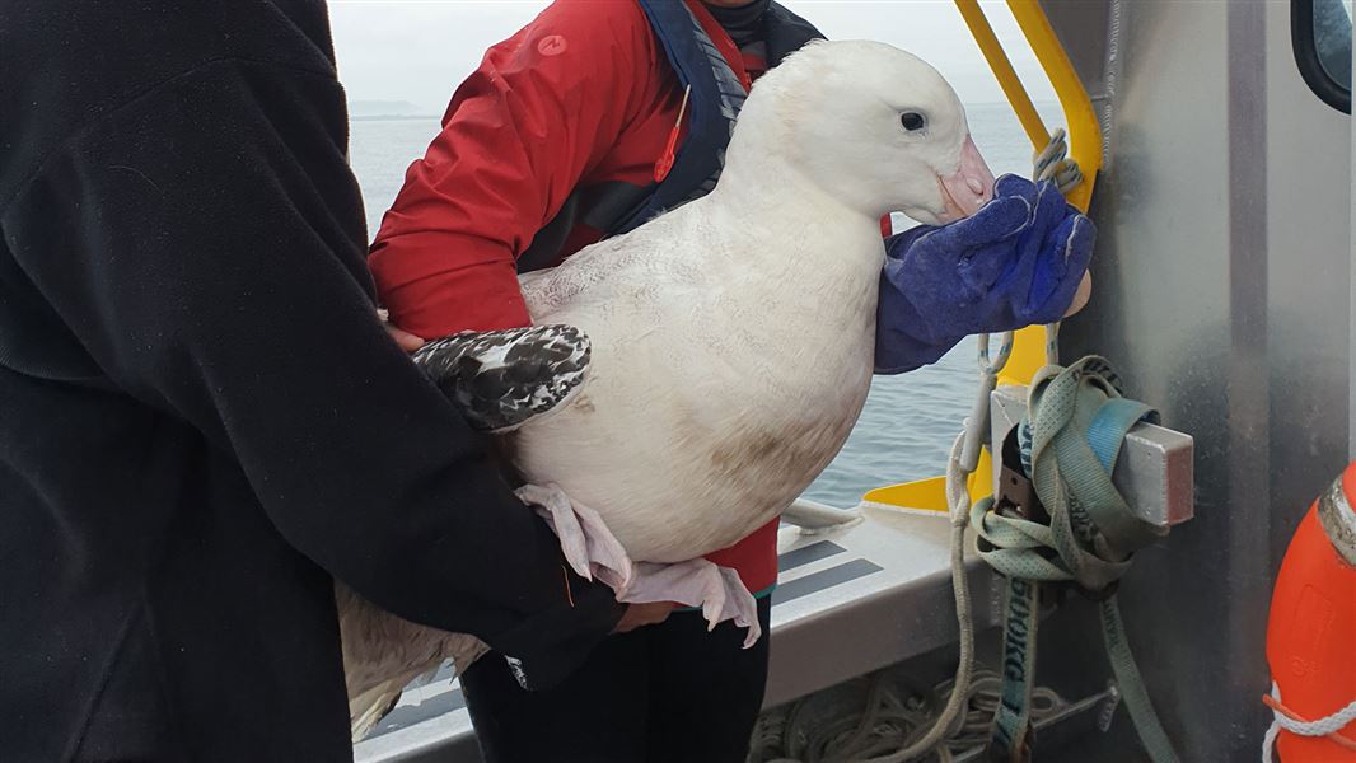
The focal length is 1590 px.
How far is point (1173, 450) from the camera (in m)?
2.06
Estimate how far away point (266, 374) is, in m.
1.17
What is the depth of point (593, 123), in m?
1.50
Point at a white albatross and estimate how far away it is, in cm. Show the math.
Position in the image: (723, 335)
Edge pixels: (360, 736), (935, 75)
Apparent size = √((935 - 360)² + (736 - 75)²) = 876 px
Real size ≈ 78.4 cm
Depth = focal length × real size / apparent size = 1590 × 78.4 / 876 = 142.3 cm
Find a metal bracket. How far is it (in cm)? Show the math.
Position in the image: (1135, 464)
Edge pixels: (991, 407), (1192, 491)
Apparent size = √((1192 - 991)² + (491 - 407)²) = 218 px
Real size ≈ 28.6 cm
Depth = focal length × real size / apparent size = 1590 × 28.6 / 218 = 208.6 cm
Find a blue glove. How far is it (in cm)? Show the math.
Position in the image: (980, 272)
Edge pixels: (877, 335), (1083, 215)
Apparent size = √((1083 - 877)² + (335 - 215)²) = 238 px
Real size ≈ 21.2 cm
Depth = focal length × real size / apparent size = 1590 × 21.2 / 238 = 141.6 cm
